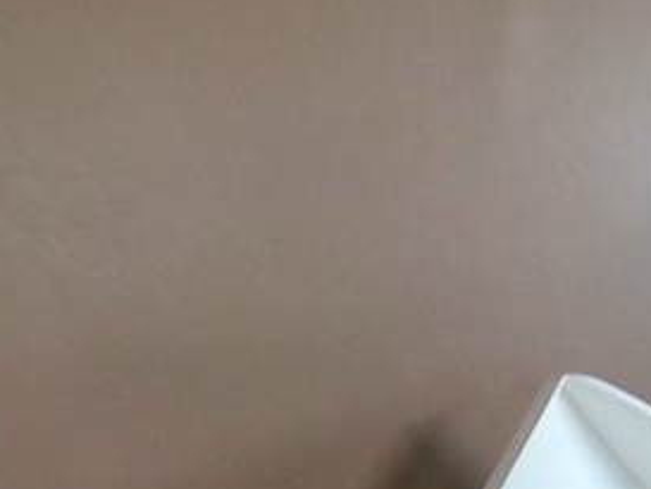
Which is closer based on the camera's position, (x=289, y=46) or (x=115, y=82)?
(x=115, y=82)

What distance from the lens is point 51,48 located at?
405 millimetres

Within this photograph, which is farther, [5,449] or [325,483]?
[325,483]

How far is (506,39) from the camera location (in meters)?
0.586

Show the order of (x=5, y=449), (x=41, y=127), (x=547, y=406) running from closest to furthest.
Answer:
(x=5, y=449) < (x=41, y=127) < (x=547, y=406)

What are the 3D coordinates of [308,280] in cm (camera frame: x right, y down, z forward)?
(-0.9, 1.9, 47.1)

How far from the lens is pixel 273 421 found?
44.5 centimetres

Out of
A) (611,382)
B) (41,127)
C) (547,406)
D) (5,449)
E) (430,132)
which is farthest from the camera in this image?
(611,382)

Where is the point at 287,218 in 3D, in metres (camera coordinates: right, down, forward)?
(-0.020, -0.012, 0.468)

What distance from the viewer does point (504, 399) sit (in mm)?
543

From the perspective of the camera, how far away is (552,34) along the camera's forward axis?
613 millimetres

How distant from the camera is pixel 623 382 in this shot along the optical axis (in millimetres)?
611

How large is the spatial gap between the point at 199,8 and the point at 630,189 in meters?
0.333

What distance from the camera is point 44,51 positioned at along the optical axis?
1.322 feet

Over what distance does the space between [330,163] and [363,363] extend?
10.6 cm

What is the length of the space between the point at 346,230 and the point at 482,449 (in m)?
0.152

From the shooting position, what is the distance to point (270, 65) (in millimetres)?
476

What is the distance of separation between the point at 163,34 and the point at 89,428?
186 millimetres

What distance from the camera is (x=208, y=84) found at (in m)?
0.451

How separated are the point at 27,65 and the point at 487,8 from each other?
0.295m

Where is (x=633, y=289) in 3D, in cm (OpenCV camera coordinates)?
(20.3, 3.1, 62.9)

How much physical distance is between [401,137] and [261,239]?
4.47 inches

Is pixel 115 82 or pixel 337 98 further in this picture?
pixel 337 98
